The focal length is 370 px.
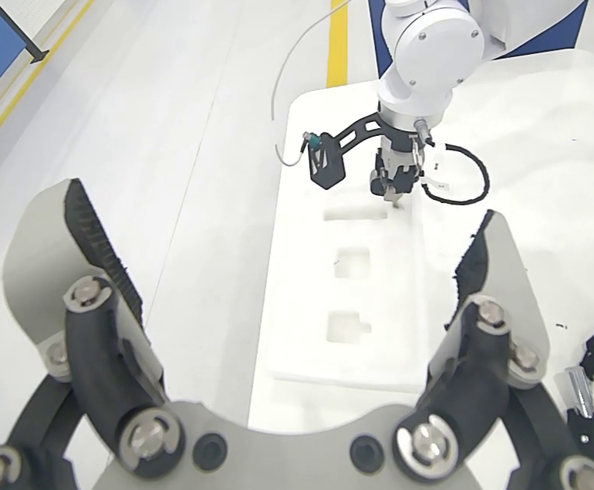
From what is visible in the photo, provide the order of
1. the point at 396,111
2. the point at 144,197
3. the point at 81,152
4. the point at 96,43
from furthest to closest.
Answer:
the point at 96,43
the point at 81,152
the point at 144,197
the point at 396,111

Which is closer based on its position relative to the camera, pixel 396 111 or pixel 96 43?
pixel 396 111

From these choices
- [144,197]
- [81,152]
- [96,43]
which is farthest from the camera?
[96,43]

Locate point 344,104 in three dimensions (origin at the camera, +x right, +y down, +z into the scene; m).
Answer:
(0.099, -0.291, 0.740)

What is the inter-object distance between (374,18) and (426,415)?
819mm

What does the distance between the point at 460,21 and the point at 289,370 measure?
0.423 metres

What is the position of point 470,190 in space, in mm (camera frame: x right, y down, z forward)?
(272, -85, 573)

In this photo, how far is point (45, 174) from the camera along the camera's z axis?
6.378ft

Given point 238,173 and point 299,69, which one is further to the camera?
point 299,69

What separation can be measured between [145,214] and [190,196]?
0.216 metres

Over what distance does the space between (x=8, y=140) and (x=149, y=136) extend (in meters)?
1.192

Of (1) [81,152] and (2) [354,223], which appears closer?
(2) [354,223]

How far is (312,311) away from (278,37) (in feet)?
6.314

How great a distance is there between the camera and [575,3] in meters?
0.287

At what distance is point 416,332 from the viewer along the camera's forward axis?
0.466 m

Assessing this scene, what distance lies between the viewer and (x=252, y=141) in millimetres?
1625

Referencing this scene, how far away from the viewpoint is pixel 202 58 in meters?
2.070

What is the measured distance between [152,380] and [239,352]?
118.0cm

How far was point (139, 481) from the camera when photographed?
61 mm

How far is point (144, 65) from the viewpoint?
222.3 centimetres

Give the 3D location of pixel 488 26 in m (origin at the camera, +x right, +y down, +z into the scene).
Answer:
(0.180, -0.201, 0.316)

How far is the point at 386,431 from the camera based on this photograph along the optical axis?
2.67 inches

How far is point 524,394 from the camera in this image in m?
0.084
